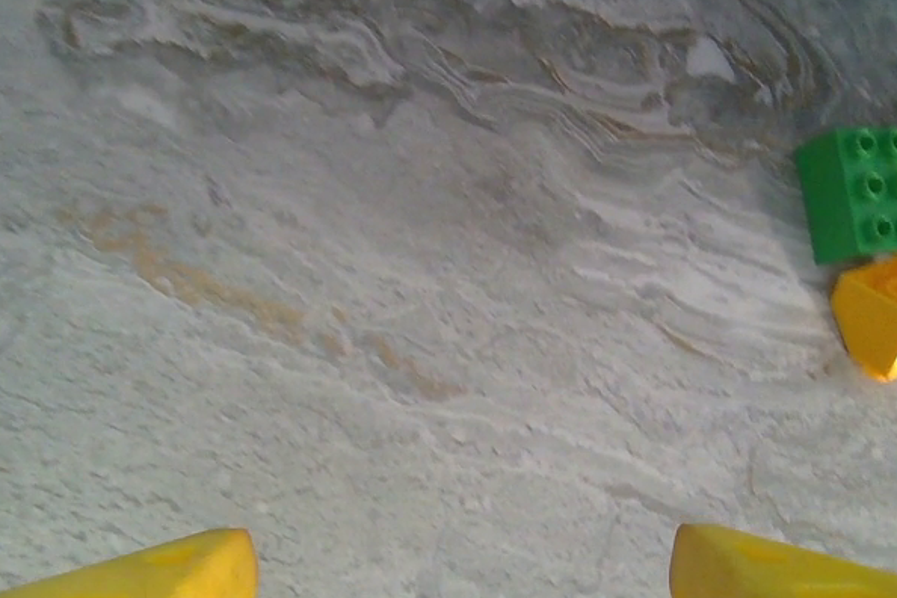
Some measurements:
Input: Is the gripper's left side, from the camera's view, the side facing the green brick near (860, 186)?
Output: no
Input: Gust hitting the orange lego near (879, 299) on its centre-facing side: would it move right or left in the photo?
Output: right
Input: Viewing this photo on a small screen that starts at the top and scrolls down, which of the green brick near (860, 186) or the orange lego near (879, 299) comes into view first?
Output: the green brick
